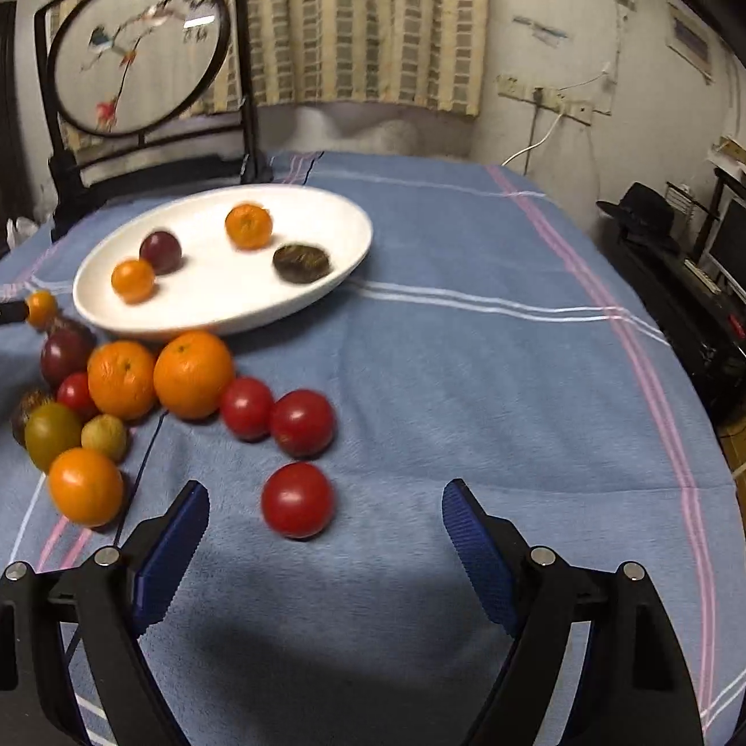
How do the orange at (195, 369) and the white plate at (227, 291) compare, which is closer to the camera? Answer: The orange
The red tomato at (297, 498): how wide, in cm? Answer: Roughly 2.9cm
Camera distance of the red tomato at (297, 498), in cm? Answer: Roughly 12.9cm
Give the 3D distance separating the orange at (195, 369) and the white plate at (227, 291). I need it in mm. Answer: Roughly 110mm
